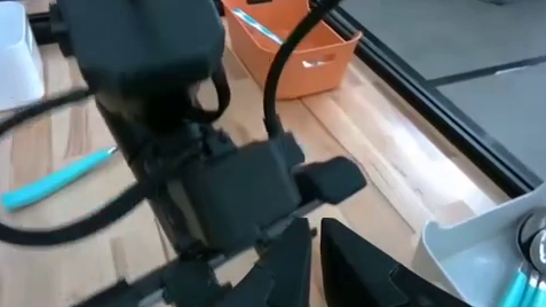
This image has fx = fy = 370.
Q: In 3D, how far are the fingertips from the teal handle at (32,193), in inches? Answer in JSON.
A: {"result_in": 14}
